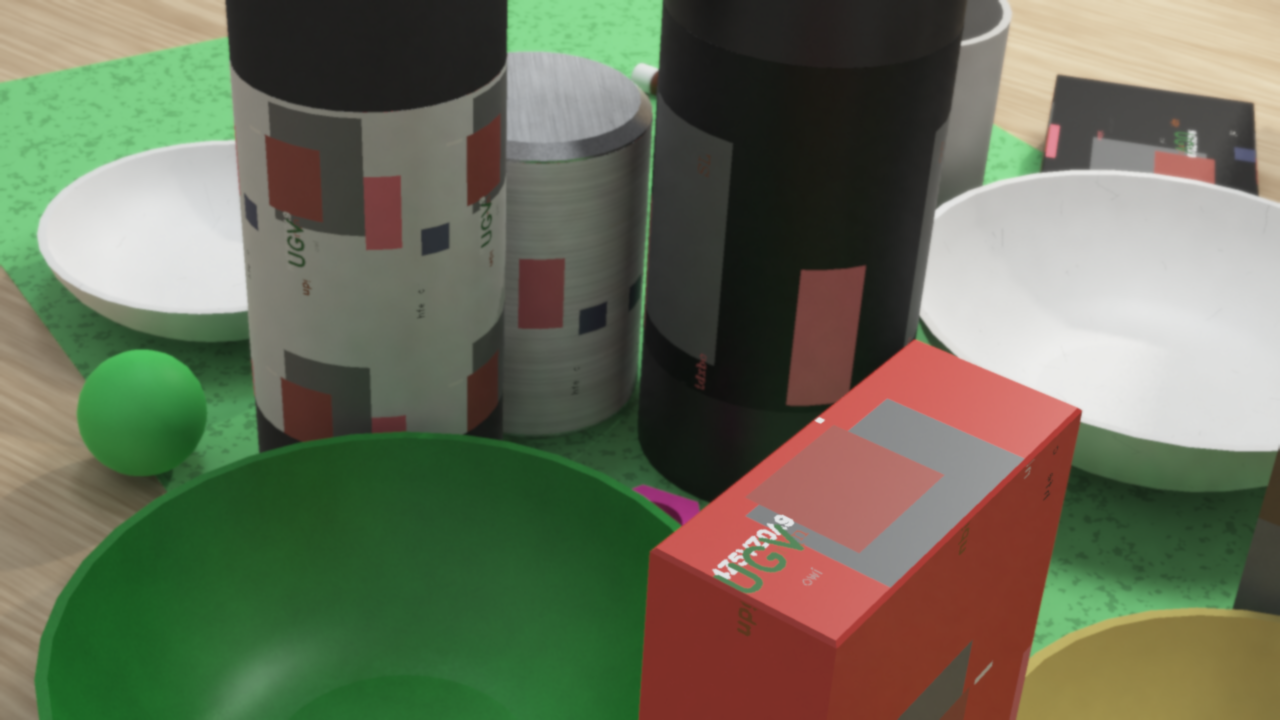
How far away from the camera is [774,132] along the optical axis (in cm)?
53.3

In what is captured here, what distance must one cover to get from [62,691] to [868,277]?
0.25 m

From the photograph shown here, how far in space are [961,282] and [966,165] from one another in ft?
0.17

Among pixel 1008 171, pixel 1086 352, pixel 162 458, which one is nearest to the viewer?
pixel 162 458

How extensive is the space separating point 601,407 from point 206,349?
5.72 inches

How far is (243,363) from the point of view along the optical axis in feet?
2.17

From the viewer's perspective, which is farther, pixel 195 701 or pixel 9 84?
pixel 9 84

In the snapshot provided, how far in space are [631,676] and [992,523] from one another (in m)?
0.18

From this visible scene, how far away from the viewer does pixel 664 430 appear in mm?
611

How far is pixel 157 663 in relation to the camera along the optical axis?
1.648 feet

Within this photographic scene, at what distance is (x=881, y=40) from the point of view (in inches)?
20.43

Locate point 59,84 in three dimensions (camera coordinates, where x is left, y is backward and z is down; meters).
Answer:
(0.255, -0.838, -0.121)

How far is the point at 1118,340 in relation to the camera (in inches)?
27.39

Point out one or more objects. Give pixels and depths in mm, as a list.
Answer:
- ball [141,413]: 582 mm

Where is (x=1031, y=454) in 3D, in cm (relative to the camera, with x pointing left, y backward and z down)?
(-7.3, -35.5, 1.8)

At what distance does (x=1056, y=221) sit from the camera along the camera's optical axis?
709 millimetres

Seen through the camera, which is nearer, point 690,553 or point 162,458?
point 690,553

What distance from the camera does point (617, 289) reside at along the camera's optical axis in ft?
2.01
